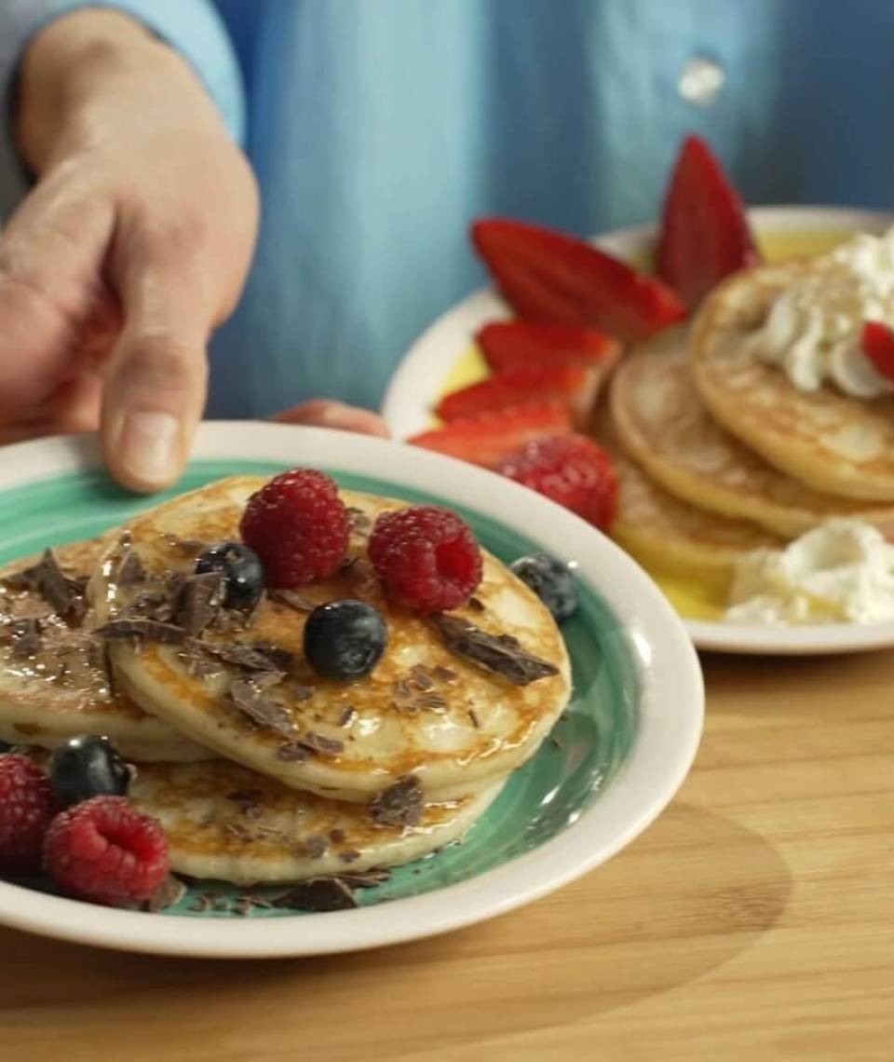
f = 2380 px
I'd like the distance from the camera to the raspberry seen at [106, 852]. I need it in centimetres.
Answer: Close to 39.0 cm.
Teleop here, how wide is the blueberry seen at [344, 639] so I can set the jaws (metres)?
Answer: Around 0.015 m across.
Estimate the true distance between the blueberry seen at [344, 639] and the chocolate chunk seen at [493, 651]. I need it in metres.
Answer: About 0.031 m.
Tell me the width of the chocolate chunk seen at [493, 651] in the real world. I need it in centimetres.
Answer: Best guess: 0.7 cm.
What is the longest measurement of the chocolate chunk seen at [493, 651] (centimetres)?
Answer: Somewhere around 2.5 cm.
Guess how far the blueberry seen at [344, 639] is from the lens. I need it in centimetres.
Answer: Its depth is about 40.7 cm.
